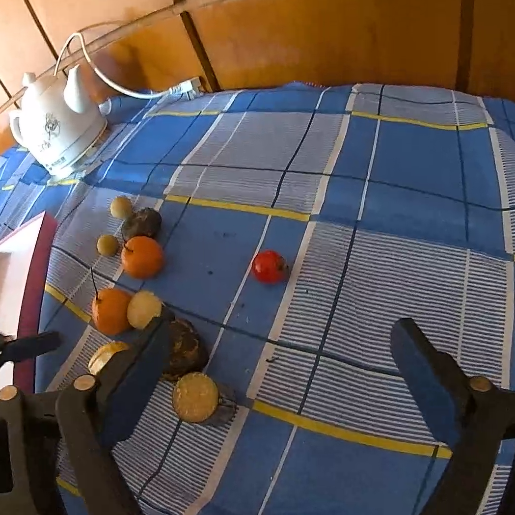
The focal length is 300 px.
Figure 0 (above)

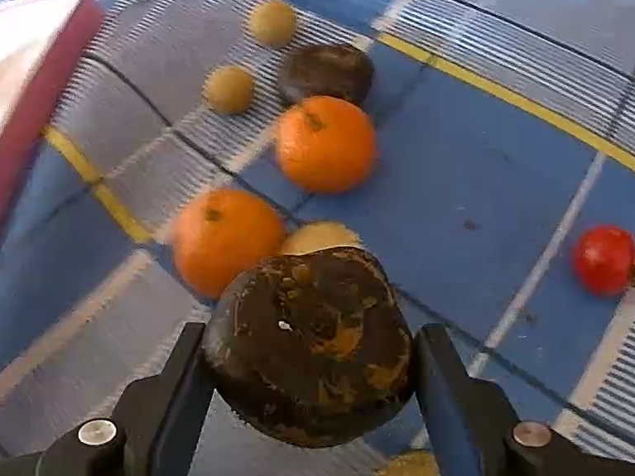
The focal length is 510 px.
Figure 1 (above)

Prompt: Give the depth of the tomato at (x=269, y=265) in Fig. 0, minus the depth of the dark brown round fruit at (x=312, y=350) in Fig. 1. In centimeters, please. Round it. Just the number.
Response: 12

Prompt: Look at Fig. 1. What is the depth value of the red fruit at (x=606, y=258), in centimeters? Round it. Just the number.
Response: 16

